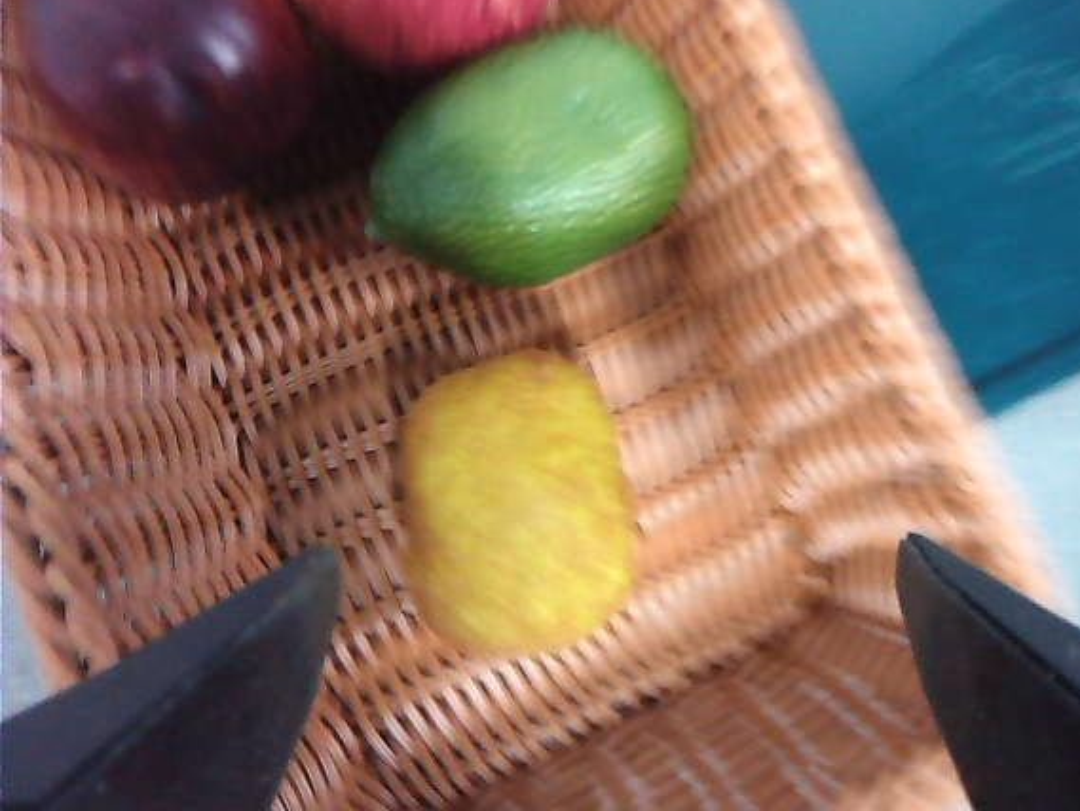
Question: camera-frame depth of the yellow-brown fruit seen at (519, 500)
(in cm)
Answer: approximately 18.8 cm

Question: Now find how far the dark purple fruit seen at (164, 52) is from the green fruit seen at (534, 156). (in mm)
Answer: approximately 80 mm

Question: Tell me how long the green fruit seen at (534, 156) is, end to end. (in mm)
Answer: approximately 81 mm

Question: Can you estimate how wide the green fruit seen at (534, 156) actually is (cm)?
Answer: approximately 5.4 cm

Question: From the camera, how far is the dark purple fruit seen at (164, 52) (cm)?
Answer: approximately 18.2 cm

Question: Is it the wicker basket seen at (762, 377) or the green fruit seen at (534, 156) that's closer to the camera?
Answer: the green fruit

